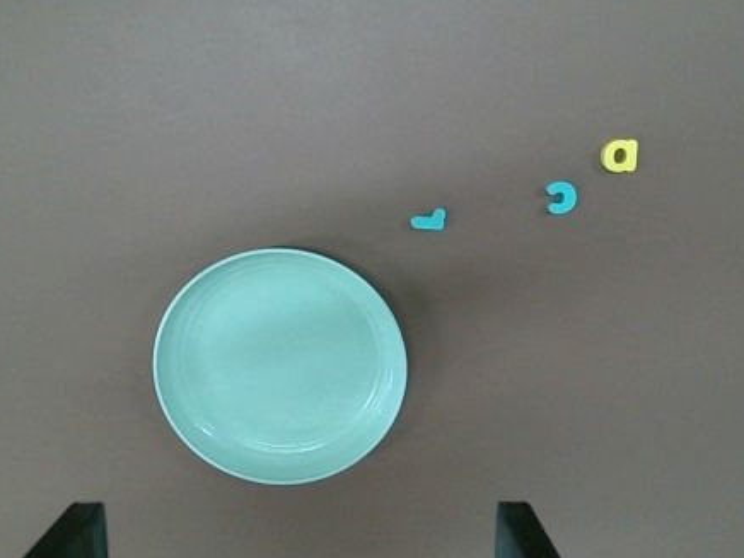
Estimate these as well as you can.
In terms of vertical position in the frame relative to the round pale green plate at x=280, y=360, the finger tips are further down.
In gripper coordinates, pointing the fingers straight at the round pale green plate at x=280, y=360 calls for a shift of 43 millimeters to the left and 47 millimeters down.
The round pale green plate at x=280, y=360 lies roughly 377 millimeters from the fingertips.
